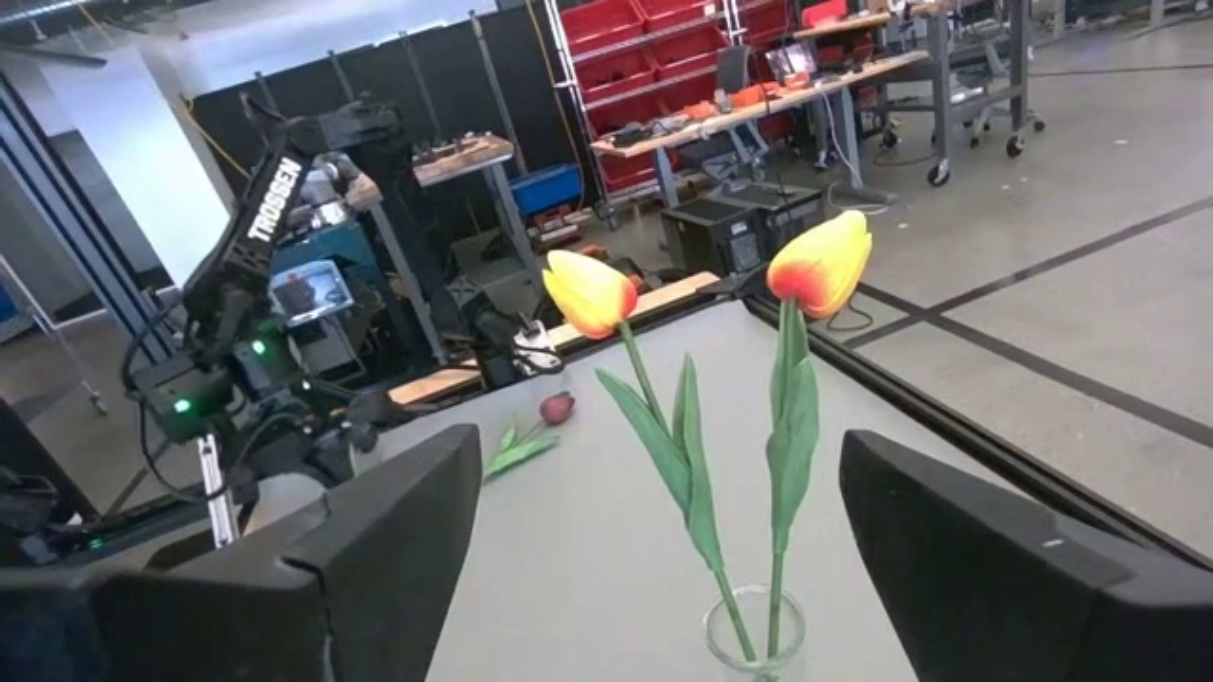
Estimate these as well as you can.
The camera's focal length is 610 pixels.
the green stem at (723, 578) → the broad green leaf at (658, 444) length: 2.9 inches
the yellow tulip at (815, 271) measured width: 1.6 inches
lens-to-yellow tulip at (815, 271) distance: 9.2 inches
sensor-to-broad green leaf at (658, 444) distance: 11.3 inches
